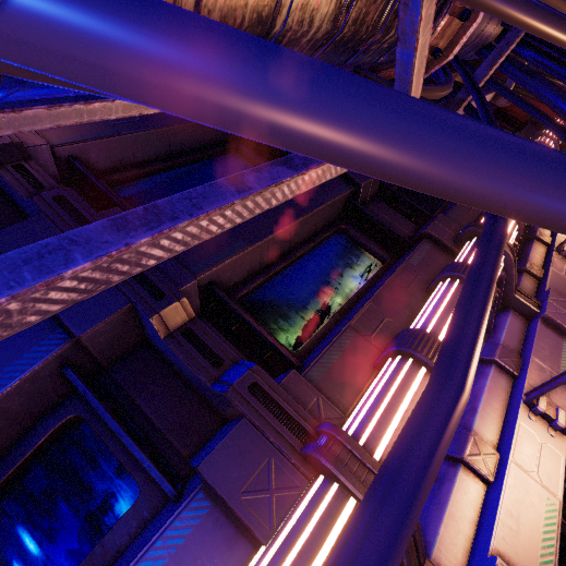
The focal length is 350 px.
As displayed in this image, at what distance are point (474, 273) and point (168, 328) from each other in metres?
2.98

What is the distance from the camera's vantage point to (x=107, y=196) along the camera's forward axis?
5544 millimetres

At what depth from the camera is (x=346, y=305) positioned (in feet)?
17.9

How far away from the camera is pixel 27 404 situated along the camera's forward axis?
333 centimetres

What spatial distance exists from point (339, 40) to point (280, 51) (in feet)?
5.18

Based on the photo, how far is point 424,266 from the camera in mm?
5772

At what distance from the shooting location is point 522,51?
394 cm

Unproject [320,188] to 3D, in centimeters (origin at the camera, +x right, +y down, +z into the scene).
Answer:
(72, -180, 643)

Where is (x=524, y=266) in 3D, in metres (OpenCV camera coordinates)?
(5.21, -0.36, 7.14)

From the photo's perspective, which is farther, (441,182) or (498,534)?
(498,534)

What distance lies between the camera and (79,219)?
3957mm

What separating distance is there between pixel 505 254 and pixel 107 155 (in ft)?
22.5

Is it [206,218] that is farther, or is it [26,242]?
[26,242]

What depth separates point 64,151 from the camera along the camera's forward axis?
17.2 feet

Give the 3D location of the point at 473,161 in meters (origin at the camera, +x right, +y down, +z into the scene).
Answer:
(0.43, -0.27, 0.73)

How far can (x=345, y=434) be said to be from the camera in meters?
2.93

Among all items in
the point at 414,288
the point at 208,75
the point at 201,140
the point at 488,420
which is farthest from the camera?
the point at 201,140

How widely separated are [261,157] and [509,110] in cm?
1609

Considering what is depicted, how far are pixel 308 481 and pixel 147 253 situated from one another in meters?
2.29

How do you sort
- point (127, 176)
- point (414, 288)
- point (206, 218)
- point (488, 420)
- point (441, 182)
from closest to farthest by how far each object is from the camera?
point (441, 182) → point (206, 218) → point (488, 420) → point (414, 288) → point (127, 176)

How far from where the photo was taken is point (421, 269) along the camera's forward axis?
18.7ft

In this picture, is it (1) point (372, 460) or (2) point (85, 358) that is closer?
(1) point (372, 460)

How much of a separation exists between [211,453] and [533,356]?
4914mm
